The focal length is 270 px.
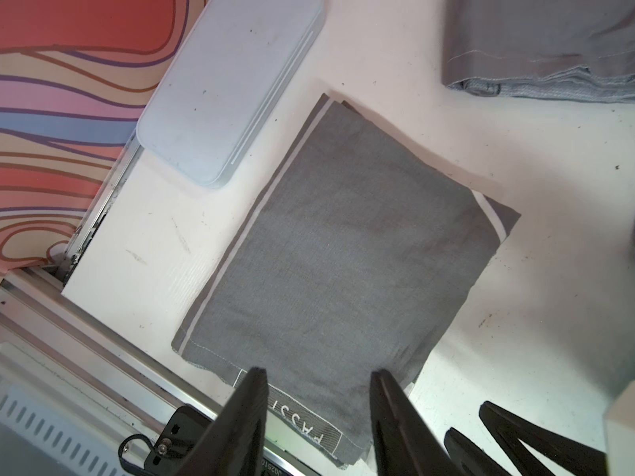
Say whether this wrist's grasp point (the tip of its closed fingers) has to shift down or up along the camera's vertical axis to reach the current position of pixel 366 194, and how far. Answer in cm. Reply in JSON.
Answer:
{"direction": "up", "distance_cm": 8.6}

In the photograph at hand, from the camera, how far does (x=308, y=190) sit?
24.2 cm

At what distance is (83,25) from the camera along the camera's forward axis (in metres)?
0.21

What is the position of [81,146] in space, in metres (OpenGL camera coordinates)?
(-0.237, 0.086, -0.267)

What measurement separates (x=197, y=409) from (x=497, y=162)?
38.4 centimetres

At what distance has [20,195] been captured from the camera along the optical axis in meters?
0.24

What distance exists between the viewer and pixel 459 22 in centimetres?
23.5

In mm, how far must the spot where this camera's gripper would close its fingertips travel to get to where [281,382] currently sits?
181

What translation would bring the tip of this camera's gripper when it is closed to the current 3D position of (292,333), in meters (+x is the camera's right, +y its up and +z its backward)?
(-0.023, -0.035, -0.158)

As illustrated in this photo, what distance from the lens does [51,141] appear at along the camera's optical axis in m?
0.24

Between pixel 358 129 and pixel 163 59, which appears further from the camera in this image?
pixel 163 59

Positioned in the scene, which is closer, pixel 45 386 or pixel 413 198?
pixel 413 198

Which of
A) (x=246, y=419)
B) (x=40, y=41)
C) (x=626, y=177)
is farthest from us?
(x=626, y=177)

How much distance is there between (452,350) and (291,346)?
0.530 ft

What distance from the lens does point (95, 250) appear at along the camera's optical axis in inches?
10.80

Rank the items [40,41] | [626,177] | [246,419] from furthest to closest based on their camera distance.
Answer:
1. [626,177]
2. [40,41]
3. [246,419]

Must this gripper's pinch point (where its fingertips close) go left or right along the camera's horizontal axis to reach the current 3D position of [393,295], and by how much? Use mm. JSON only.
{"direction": "right", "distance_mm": 71}

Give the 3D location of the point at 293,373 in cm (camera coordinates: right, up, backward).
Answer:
(-2.3, -12.0, -25.4)

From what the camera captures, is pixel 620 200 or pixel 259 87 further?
pixel 620 200

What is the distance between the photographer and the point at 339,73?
26.5cm

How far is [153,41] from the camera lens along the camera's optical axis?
0.27 meters

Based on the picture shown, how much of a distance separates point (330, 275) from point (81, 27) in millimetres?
283

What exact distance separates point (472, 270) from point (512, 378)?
0.13 m

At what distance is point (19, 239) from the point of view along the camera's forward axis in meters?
0.27

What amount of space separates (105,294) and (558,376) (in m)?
0.47

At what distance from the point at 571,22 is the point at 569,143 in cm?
10.0

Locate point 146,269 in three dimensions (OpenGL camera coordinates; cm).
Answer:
(-17.5, -3.0, -27.4)
